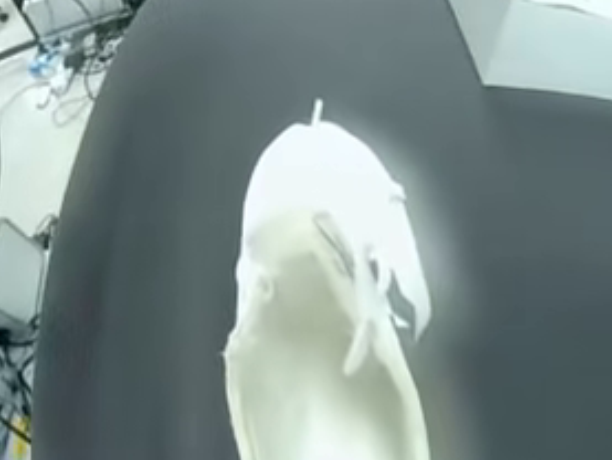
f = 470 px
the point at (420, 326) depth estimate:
27.7 centimetres
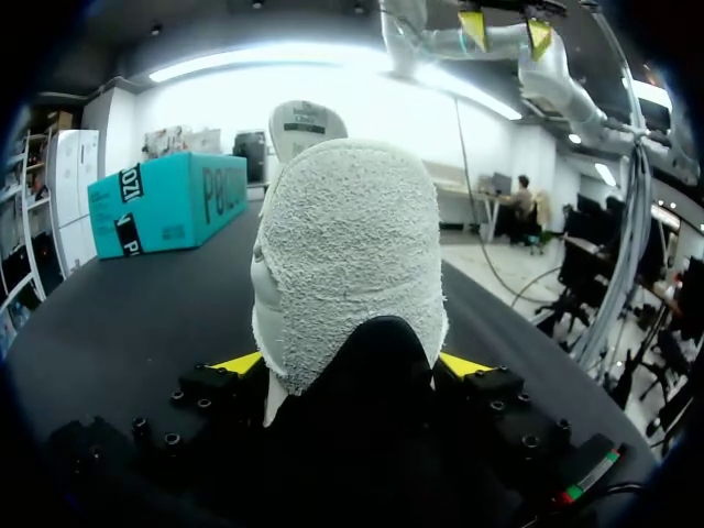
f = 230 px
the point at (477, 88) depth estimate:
240.2 centimetres
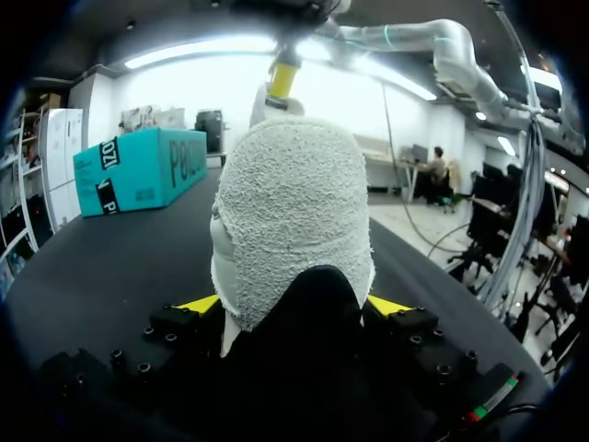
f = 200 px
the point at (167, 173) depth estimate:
32.2 centimetres
